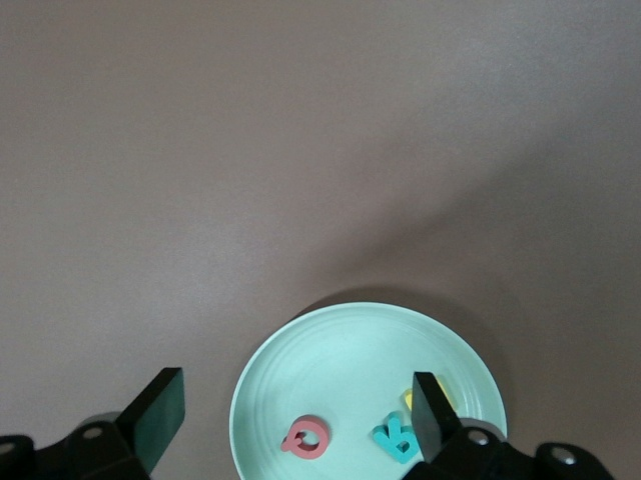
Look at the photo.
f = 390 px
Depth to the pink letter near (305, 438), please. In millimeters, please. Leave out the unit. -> 307
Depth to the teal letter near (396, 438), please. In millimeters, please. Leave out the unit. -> 291
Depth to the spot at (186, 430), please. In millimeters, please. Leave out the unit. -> 320
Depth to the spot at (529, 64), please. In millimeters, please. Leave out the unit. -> 270
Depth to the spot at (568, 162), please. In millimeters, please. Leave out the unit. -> 275
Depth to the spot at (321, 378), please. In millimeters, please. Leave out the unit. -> 302
